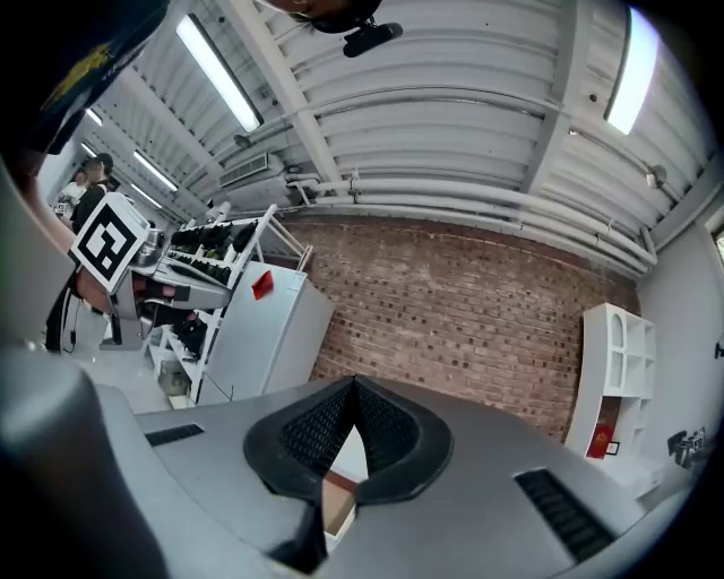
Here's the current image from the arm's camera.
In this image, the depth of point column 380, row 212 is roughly 1.63 m.
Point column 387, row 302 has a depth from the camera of 1.33 m.
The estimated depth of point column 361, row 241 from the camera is 1.61 m.
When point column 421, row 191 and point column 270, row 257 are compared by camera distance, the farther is point column 270, row 257.
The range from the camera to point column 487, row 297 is 1.12 m.
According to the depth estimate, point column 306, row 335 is 1.05 m from the camera.
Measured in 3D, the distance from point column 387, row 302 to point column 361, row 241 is 0.66 m.
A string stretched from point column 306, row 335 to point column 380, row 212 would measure 1.34 m.
